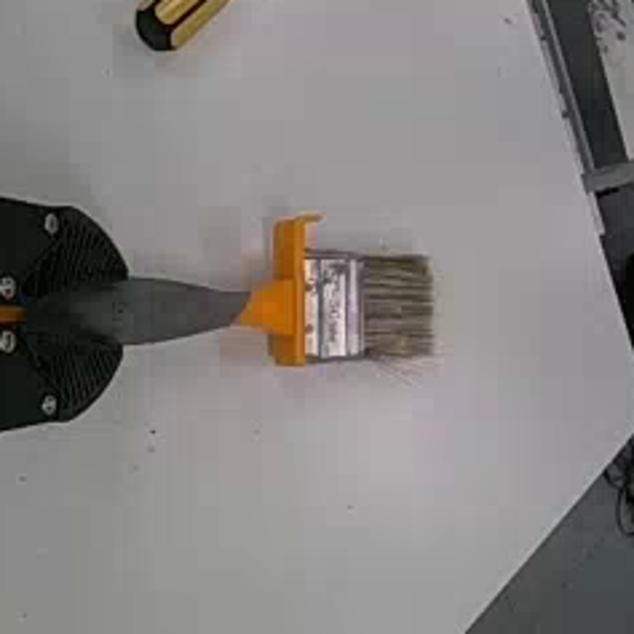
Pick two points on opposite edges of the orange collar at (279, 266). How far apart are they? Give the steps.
True size ~ 6.2 cm
Edge pixels: (271, 353), (284, 219)
Size in the image = sqrt((284 - 271)**2 + (353 - 219)**2) = 135 px
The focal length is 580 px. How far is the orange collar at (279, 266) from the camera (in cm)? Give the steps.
Distance = focal length * true size / size in the image = 580 * 6.2 / 135 = 26.6 cm
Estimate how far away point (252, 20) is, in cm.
28.1
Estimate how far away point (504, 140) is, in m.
0.391
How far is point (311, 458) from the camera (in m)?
0.276
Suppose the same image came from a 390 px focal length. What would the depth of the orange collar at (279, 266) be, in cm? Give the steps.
Distance = focal length * true size / size in the image = 390 * 6.2 / 135 = 17.9 cm
